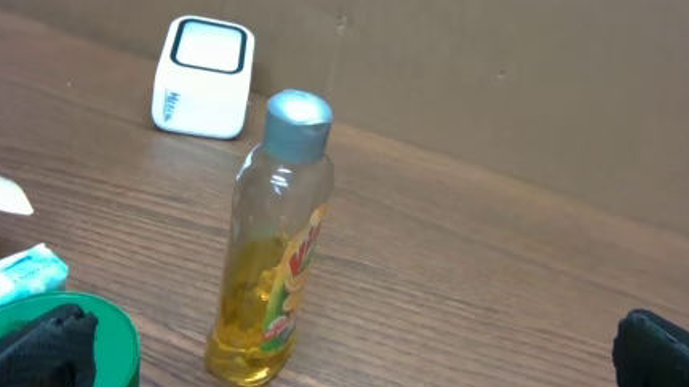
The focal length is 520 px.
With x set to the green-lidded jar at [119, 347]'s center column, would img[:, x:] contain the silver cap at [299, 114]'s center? Yes
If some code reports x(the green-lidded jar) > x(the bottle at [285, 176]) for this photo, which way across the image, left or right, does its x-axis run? Left
